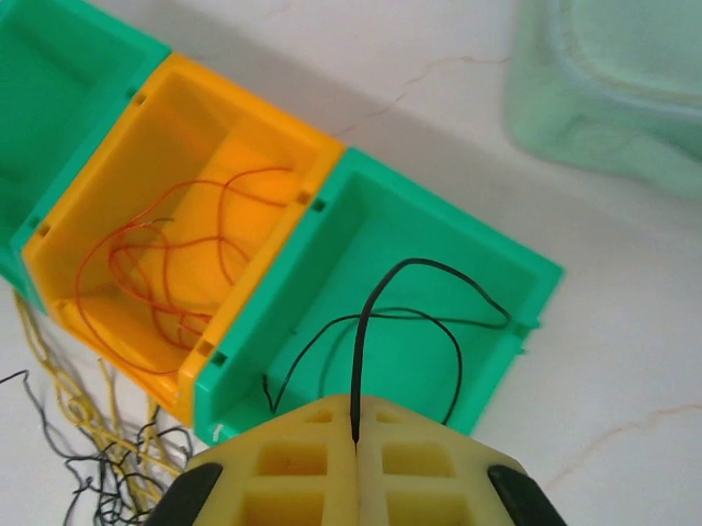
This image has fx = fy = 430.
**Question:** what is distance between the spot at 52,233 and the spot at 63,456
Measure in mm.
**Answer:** That's roughly 161 millimetres.

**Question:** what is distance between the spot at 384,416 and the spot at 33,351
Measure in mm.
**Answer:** That's roughly 321 millimetres.

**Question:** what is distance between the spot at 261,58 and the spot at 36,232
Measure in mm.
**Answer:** That's roughly 196 millimetres.

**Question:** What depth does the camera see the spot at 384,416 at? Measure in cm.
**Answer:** Looks like 8 centimetres.

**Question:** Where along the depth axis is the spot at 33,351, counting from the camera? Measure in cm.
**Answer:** Around 30 centimetres.

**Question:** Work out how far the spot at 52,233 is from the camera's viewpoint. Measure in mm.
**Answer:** Estimated at 229 millimetres.

